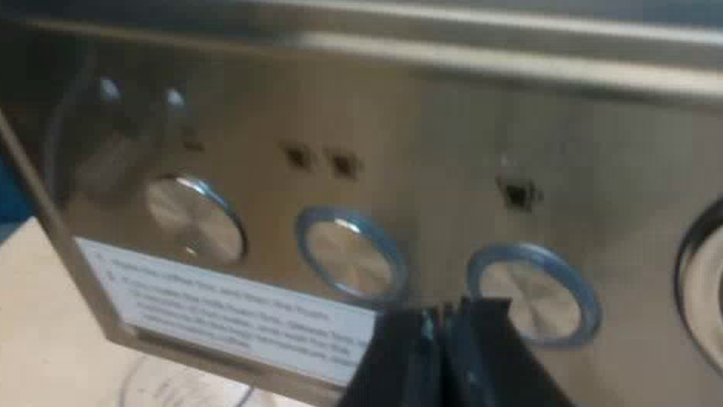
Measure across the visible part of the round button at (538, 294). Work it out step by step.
True size ~ 2.0 cm
Edge pixels: (483, 250), (591, 337)
Size in pixels = sqrt((591 - 483)**2 + (337 - 250)**2) = 139 px
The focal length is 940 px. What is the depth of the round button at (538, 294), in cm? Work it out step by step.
Distance = focal length * true size / size in pixels = 940 * 2.0 / 139 = 13.5 cm
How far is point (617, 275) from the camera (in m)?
0.122
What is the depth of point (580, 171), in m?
0.114
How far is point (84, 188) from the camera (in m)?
0.168
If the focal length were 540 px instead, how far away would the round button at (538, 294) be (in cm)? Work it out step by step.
Distance = focal length * true size / size in pixels = 540 * 2.0 / 139 = 7.8 cm
